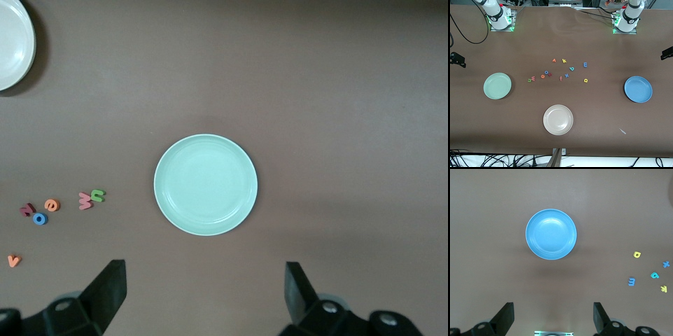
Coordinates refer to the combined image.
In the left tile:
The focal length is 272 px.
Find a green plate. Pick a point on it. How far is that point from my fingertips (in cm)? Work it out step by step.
Where the fingertips would meet: pixel (208, 267), depth ~ 16.4 cm
Green plate: pixel (206, 183), depth ~ 53.9 cm
Ahead = object depth - fingertip depth = 53.9 - 16.4 = 37.5 cm
Right of the fingertips ~ -2.7 cm
Down from the fingertips ~ -3.1 cm
Total distance = sqrt(ahead**2 + right**2 + down**2) = sqrt(37.5**2 + (-2.7)**2 + (-3.1)**2) = 37.7 cm
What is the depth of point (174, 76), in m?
0.52
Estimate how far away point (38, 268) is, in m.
0.58
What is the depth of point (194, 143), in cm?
52.3
